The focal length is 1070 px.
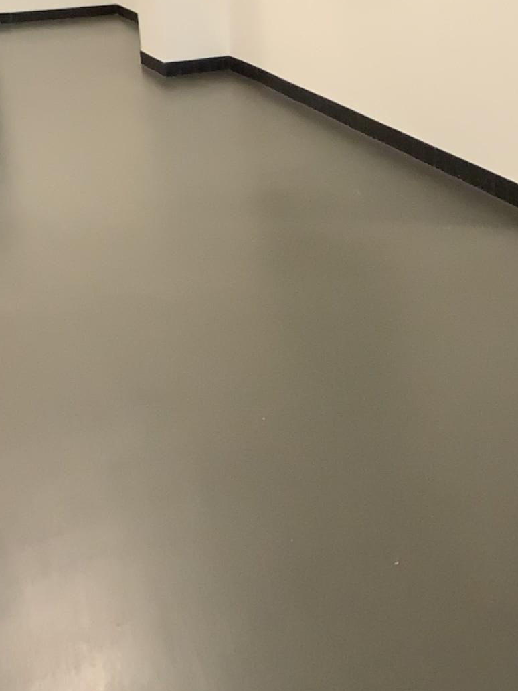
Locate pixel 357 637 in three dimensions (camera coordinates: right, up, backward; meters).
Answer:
(0.18, -0.53, -2.00)

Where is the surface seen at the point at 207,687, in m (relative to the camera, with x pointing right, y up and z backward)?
(-0.09, -0.59, -1.92)

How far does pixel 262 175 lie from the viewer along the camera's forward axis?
467 centimetres

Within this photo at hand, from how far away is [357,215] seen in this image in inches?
163

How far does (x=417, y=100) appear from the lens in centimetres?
470

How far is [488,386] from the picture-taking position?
2840 millimetres

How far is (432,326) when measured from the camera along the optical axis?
126 inches

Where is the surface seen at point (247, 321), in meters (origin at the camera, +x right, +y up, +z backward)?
(-0.04, 0.08, -3.30)

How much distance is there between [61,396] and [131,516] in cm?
63

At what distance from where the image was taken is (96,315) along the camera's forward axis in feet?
11.1

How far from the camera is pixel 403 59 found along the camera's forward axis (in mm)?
4761

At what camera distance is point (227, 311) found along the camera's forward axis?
338 centimetres

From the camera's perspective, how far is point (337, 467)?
2.53 m
